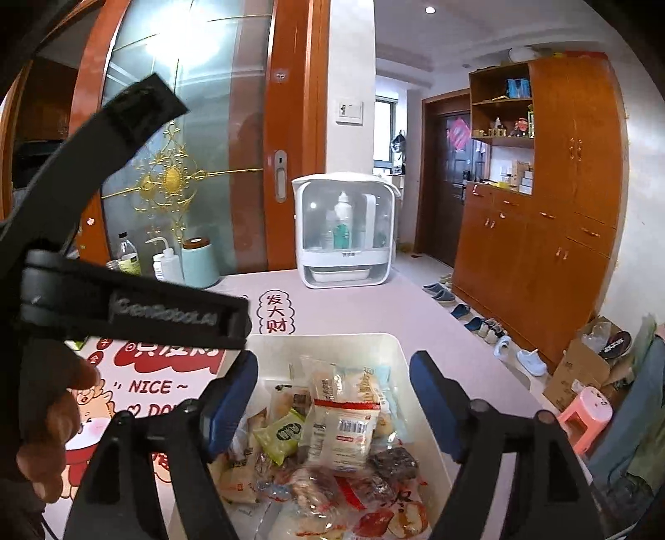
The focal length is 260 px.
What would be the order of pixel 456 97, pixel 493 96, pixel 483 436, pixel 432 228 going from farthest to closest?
1. pixel 432 228
2. pixel 456 97
3. pixel 493 96
4. pixel 483 436

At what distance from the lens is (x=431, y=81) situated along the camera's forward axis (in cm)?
214.6

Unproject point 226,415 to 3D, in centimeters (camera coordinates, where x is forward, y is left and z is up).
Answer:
(8.2, 4.1, -4.9)

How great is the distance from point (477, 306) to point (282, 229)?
72.72 inches

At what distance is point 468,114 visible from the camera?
2.068 metres

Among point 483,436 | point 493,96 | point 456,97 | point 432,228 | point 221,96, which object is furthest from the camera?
point 432,228

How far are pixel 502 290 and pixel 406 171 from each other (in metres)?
2.234

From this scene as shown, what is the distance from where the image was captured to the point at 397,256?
3164 mm

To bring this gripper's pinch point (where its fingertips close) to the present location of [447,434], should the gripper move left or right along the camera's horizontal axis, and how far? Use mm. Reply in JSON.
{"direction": "right", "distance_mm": 41}

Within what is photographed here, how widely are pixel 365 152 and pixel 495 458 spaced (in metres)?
0.825

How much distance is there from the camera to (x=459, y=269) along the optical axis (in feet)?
7.015

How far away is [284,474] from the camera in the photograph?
19.9 cm

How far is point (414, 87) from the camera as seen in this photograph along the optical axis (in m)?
2.423

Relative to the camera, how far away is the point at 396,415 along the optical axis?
1.039ft

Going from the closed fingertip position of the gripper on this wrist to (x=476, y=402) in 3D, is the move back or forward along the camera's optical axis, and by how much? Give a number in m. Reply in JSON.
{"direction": "back", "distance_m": 0.051}

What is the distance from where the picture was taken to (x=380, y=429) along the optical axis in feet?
0.822

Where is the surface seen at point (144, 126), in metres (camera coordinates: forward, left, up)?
(0.062, 0.073, 0.061)

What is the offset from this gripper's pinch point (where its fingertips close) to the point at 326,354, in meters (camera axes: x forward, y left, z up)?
(0.247, 0.011, -0.066)

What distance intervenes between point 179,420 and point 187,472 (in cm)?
2.5

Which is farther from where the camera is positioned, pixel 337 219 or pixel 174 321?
pixel 337 219

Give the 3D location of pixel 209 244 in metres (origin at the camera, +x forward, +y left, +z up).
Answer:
(0.661, 0.355, 0.118)

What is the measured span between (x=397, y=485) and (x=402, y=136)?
12.070 feet

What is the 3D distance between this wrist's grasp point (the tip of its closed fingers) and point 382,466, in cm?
16.2

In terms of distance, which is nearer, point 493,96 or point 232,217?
point 232,217

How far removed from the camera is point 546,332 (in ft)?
4.063

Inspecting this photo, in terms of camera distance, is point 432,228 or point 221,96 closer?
point 221,96

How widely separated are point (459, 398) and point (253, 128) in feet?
2.694
